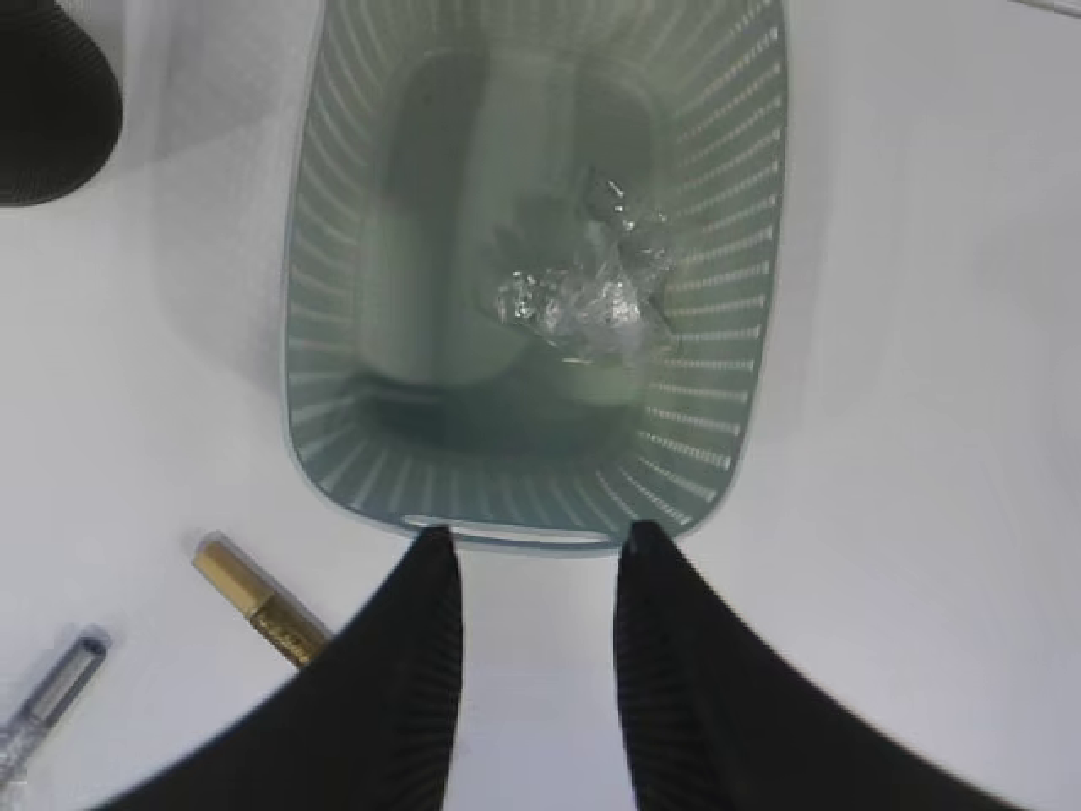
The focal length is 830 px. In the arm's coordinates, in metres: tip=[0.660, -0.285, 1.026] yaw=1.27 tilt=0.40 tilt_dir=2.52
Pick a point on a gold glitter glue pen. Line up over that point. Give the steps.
Gold glitter glue pen: at (276, 615)
Going straight down, the gripper lands at: (453, 408)
Error right in the picture ~ -0.071 m
Error up in the picture ~ -0.079 m
Picture right, in the arm's axes = (cos(yaw), sin(yaw)) = (cos(1.27), sin(1.27)) = (0.296, 0.955)
Picture up, in the arm's axes = (-sin(yaw), cos(yaw)) = (-0.955, 0.296)
Move = error right * picture right + error up * picture up = -0.071 * (0.296, 0.955) + (-0.079) * (-0.955, 0.296) = (0.054, -0.091) m
New position = tip + move = (0.660, -0.285) + (0.054, -0.091) = (0.714, -0.376) m
Length of the move = sqrt(0.054**2 + (-0.091)**2) = 0.106 m
Lined up before the move (within 0.02 m)? 0.106 >= 0.02, so no
